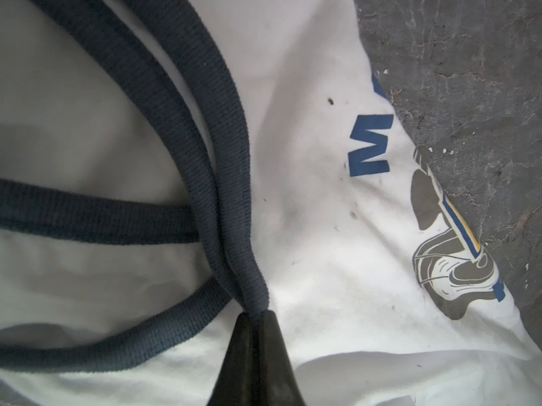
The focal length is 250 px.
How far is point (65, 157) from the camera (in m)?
0.09
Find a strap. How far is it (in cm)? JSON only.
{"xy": [47, 214], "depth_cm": 8.7}
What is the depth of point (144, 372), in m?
0.11
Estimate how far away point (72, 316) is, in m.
0.10
